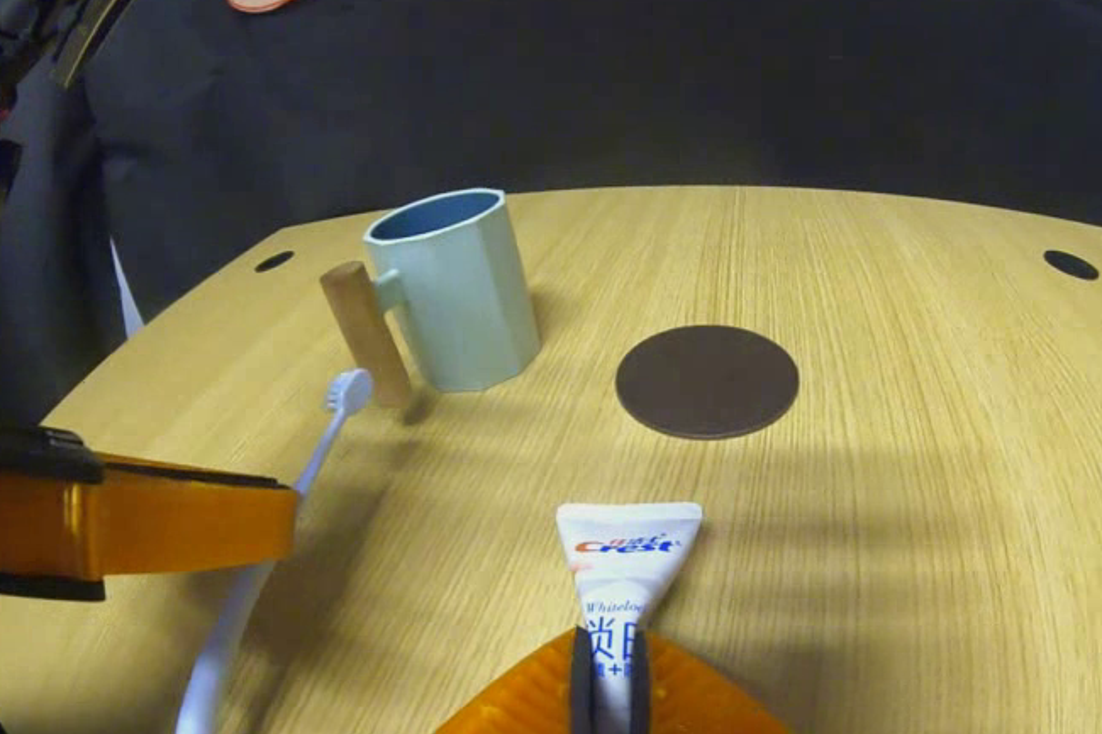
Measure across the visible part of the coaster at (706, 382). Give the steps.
Real size ≈ 9.5 cm
Opposite edges: (616, 383), (799, 383)
Size in the image = 799 - 616 = 183 px
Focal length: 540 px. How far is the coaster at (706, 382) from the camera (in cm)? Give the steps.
Distance from the camera = focal length × real size / size in the image = 540 × 9.5 / 183 = 28.0 cm
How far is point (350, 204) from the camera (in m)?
0.631
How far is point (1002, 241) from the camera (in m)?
0.367
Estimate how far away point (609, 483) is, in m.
0.233
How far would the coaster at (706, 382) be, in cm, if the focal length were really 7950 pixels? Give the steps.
Distance from the camera = focal length × real size / size in the image = 7950 × 9.5 / 183 = 412.7 cm
